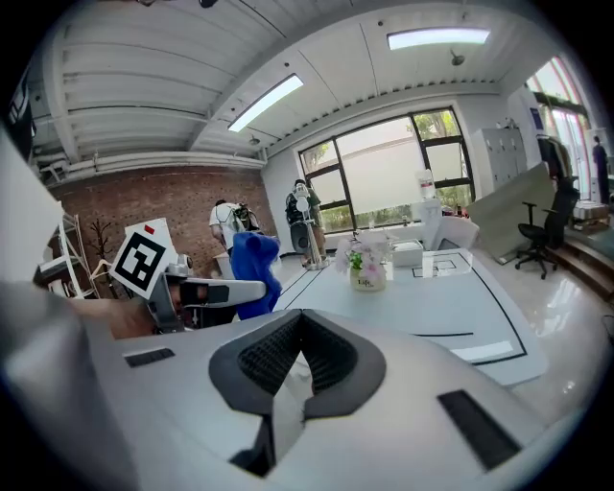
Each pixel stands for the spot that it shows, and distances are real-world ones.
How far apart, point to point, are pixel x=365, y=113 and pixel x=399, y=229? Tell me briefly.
From pixel x=365, y=113 to pixel x=399, y=229 it is 235.9 cm.
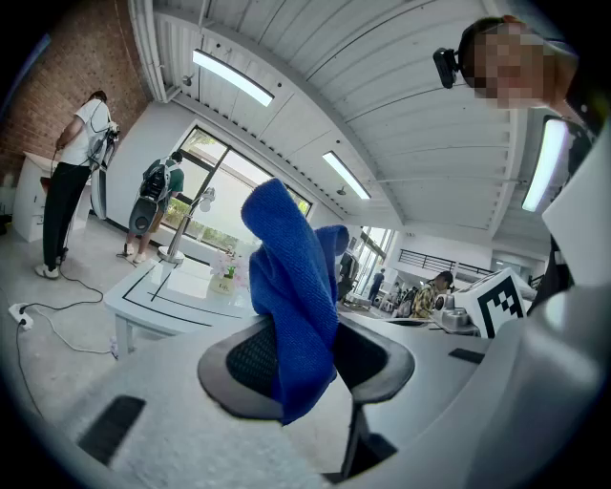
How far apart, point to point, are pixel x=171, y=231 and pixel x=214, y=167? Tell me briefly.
From pixel x=171, y=231 to pixel x=214, y=167 it is 160.7 cm.
